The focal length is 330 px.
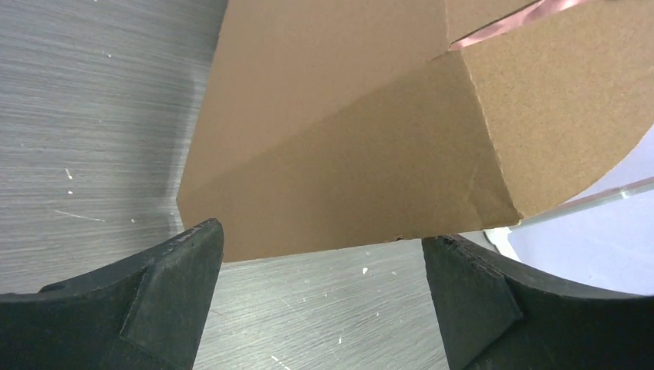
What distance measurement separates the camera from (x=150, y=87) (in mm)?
377

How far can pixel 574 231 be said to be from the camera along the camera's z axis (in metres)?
0.736

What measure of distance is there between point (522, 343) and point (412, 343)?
476mm

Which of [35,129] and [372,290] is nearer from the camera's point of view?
[35,129]

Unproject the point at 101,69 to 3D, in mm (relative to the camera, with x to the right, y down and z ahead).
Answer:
(-238, -124, 349)

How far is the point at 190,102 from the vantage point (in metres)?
0.403

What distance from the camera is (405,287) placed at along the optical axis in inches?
20.80

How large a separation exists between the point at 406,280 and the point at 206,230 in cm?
46.4

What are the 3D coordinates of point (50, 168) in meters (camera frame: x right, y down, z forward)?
(-0.244, -0.017, 0.291)

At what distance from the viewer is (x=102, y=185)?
31.2 centimetres

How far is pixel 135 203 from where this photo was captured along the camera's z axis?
1.064 ft

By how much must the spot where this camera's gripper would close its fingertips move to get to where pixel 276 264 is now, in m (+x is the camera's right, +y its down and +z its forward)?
(-0.058, 0.075, 0.249)

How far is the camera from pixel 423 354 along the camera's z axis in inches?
19.78

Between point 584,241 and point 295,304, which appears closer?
point 295,304

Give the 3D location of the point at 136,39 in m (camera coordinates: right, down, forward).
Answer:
(-0.223, -0.173, 0.386)

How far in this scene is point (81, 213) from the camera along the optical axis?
0.294 metres

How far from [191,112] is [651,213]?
0.843 meters

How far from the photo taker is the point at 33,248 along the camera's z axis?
0.266m

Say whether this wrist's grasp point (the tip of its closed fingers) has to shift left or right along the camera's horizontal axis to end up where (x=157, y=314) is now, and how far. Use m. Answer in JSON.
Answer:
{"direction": "left", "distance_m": 0.044}

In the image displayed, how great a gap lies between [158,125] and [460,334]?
36.6 cm

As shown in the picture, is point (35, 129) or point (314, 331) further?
point (314, 331)

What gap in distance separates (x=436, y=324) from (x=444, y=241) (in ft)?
1.622

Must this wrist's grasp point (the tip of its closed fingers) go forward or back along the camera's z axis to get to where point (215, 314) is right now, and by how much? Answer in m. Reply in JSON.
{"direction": "forward", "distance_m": 0.186}

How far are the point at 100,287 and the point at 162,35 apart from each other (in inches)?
16.87

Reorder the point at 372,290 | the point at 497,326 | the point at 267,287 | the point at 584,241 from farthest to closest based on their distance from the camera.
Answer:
the point at 584,241 > the point at 372,290 > the point at 267,287 > the point at 497,326

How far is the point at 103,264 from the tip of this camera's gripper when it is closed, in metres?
0.246

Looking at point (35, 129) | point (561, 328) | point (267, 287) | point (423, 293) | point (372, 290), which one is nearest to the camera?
point (561, 328)
